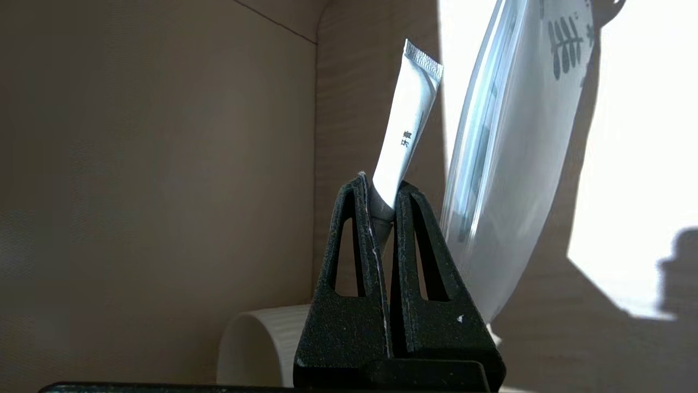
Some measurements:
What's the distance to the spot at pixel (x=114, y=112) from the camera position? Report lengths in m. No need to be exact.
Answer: 0.26 metres or so.
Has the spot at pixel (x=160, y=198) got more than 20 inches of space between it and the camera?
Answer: No.
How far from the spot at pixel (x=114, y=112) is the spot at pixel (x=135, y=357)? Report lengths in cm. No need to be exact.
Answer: roughly 18 centimetres
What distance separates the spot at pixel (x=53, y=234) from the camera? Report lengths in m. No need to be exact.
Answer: It's roughly 0.23 metres from the lens.
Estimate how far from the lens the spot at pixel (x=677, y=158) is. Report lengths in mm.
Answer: 180 millimetres from the camera.
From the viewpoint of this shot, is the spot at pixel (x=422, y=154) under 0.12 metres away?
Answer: No.
